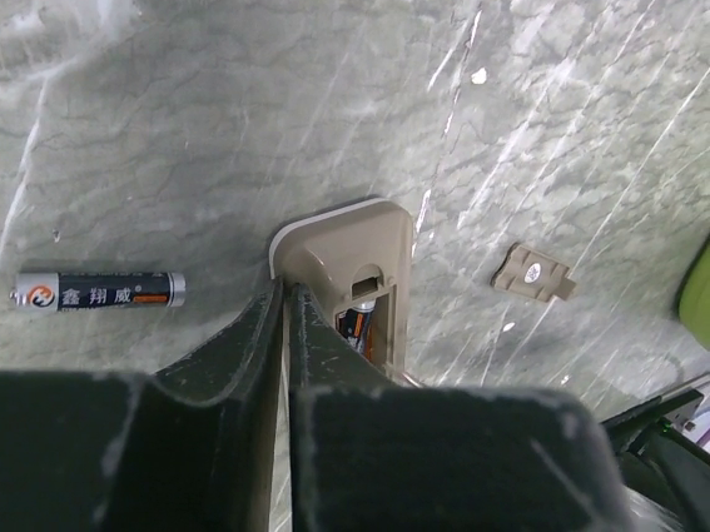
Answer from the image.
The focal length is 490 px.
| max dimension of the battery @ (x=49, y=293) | 4.3 cm |
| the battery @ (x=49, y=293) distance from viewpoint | 12.1 cm |
